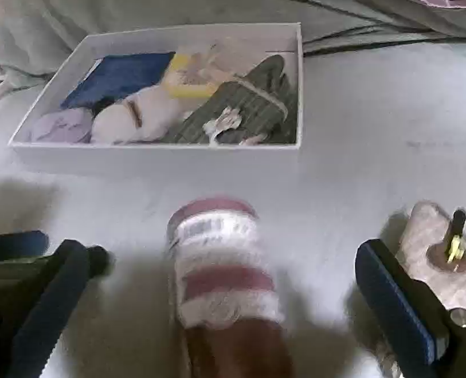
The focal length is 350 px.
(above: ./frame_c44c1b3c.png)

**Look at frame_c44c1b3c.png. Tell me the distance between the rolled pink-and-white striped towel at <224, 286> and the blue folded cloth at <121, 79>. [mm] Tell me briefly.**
It's about 287 millimeters.

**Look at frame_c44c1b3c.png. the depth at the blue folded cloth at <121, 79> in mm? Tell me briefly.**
Maybe 362 millimeters.

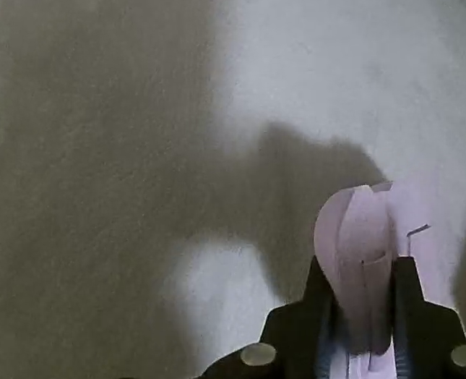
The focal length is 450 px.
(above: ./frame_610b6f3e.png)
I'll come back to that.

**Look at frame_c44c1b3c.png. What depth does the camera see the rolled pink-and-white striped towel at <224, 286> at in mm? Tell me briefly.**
It's roughly 157 millimeters from the lens.

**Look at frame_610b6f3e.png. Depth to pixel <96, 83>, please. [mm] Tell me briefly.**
Looks like 167 millimeters.

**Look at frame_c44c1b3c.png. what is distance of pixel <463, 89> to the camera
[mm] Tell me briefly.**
304 millimeters.

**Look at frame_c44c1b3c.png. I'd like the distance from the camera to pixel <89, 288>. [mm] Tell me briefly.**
Its depth is about 218 millimeters.

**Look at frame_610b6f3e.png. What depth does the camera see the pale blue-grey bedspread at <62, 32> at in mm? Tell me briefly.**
It's roughly 170 millimeters from the lens.

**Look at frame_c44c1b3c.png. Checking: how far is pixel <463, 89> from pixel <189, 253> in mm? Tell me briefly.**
It comes to 323 millimeters.

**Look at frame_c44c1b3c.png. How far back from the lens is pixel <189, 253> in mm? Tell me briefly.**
The depth is 174 millimeters.

